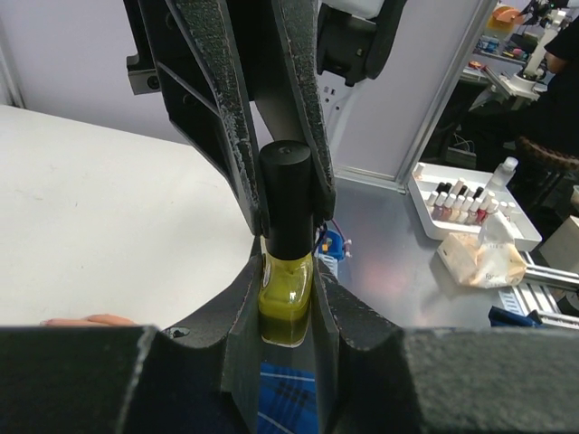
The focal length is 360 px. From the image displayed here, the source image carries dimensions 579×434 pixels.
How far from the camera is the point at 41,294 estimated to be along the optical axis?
52.4cm

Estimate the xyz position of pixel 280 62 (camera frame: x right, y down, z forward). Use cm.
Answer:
(-0.4, -4.8, 10.7)

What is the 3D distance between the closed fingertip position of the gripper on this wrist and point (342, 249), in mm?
572

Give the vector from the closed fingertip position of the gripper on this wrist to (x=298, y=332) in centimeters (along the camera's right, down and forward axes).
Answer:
(0.4, 2.1, -2.7)

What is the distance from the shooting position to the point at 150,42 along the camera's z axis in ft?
0.42

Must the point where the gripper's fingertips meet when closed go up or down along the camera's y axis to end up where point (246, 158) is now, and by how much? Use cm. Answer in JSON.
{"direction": "up", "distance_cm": 3.5}

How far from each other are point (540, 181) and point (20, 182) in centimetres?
217.8

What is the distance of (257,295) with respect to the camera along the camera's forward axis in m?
0.12

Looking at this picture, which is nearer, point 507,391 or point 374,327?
point 507,391

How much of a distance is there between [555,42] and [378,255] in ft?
4.82

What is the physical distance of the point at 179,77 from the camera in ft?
0.42

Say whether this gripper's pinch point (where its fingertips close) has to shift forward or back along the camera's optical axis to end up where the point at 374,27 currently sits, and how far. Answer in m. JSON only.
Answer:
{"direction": "forward", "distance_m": 0.270}

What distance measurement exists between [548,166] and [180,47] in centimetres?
200.5

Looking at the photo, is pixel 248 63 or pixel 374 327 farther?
pixel 248 63

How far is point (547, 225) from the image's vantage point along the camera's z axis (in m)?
2.28

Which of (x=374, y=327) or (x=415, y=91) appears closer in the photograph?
(x=374, y=327)

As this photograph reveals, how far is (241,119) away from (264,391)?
411mm

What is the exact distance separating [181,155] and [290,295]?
2.637ft

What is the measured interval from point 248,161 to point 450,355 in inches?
3.01

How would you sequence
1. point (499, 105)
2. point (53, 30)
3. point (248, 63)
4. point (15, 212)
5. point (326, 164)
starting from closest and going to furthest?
point (326, 164) < point (248, 63) < point (15, 212) < point (53, 30) < point (499, 105)

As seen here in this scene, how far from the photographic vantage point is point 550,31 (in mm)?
1632

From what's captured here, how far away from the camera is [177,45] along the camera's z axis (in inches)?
5.16

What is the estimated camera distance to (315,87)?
0.341 ft

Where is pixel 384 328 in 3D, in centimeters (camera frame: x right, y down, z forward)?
(2.0, 2.3, 7.6)

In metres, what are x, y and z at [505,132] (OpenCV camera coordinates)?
(1.228, -0.517, 2.019)

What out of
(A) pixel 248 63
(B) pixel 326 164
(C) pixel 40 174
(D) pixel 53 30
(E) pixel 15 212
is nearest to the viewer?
(B) pixel 326 164

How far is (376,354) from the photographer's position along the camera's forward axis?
0.140ft
